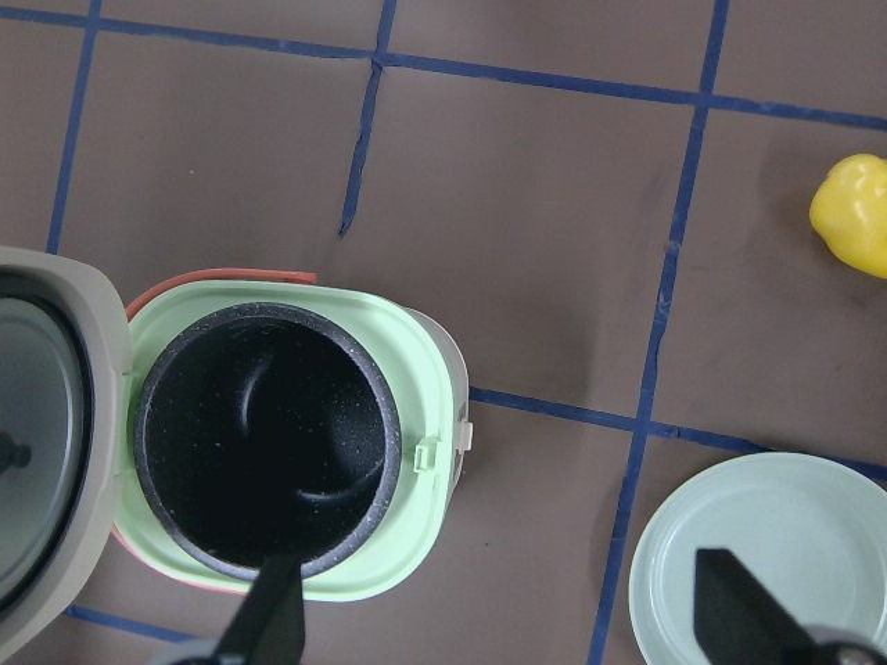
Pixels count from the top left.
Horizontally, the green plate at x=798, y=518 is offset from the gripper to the right.
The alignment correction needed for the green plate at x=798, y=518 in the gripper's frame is 23.4 cm right and 9.9 cm down.
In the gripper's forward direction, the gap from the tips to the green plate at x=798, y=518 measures 27.9 cm.
